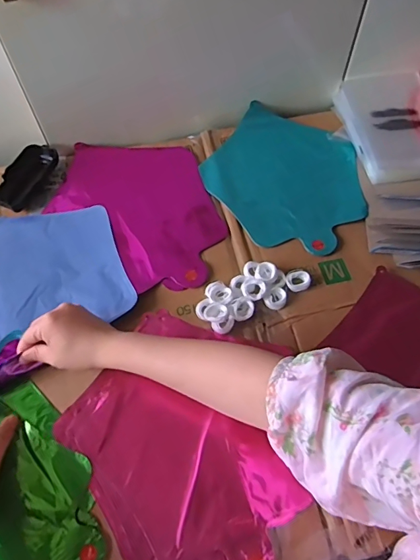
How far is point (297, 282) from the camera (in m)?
0.54
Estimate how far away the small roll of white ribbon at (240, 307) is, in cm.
52.3
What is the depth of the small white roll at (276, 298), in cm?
53.3
